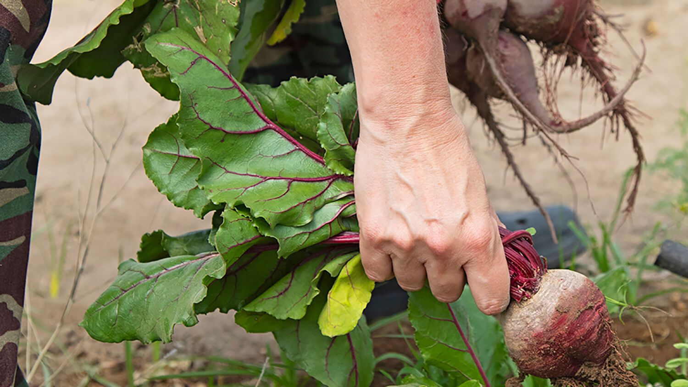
Q1. Find the distance between the green leaf located at (243, 140) and the camera. (Unit: inches)
A1. 21.3 inches.

Q2. Find the distance between the red beet root located at (559, 326) and the camera. (Unit: inches)
A2. 19.7 inches.

Q3. Find the distance between the point at (514, 329) and the camera. (Unit: inches)
A3. 19.9 inches.

